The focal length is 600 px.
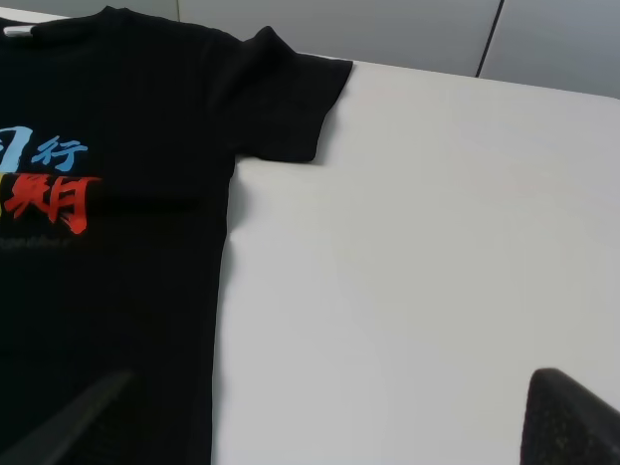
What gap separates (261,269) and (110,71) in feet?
0.918

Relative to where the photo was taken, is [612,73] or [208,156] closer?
[208,156]

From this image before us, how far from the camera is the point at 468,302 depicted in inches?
17.87

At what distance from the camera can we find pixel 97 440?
0.321 ft

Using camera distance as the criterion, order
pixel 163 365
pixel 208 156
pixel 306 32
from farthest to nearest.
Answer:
pixel 306 32 → pixel 208 156 → pixel 163 365

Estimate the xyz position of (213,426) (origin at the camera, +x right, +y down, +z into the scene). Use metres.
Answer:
(-0.058, 0.118, 0.369)

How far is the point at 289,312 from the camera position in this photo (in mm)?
431

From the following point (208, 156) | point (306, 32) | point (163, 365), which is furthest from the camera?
point (306, 32)

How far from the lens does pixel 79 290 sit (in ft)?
1.402

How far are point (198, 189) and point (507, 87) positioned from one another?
35.4 centimetres

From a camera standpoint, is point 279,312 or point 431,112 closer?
point 279,312

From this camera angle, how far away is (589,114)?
2.074 feet

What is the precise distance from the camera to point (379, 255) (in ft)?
1.556

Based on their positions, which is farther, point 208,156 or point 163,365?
point 208,156

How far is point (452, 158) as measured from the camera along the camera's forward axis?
560 millimetres

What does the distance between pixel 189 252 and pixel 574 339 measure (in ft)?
0.952

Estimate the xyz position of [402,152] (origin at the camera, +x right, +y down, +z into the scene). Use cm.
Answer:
(8.5, -7.3, 55.8)

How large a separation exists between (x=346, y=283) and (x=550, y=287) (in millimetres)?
160

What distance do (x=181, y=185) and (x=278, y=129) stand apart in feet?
0.372

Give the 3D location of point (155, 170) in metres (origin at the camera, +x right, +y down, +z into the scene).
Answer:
(-0.130, -0.052, 0.513)

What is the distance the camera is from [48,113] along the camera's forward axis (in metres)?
0.556

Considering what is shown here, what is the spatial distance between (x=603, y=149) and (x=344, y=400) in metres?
0.382

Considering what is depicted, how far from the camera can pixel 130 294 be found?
1.414 ft
